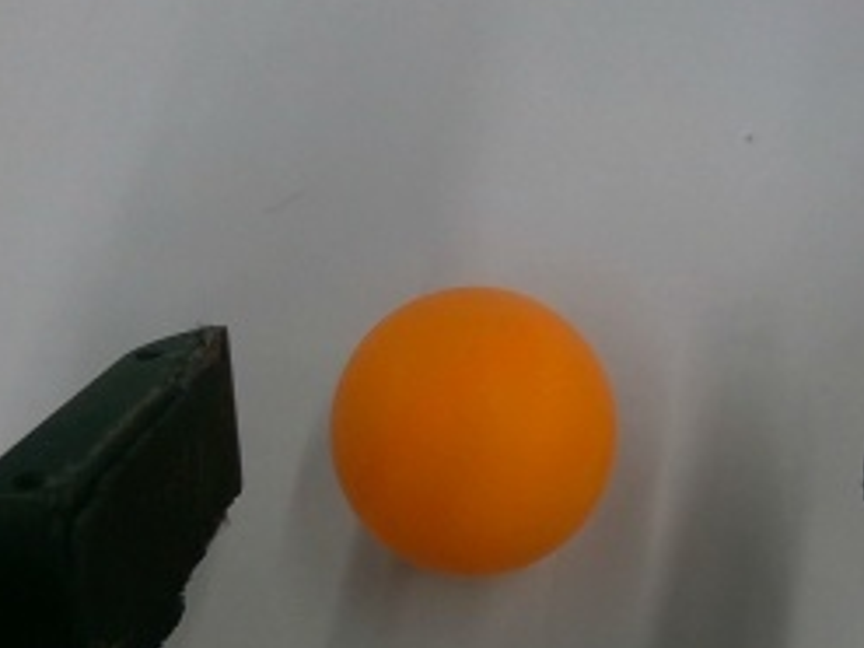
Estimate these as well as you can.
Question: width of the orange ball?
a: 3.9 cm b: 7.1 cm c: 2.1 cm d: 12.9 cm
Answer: a: 3.9 cm

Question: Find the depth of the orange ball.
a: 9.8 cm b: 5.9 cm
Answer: a: 9.8 cm

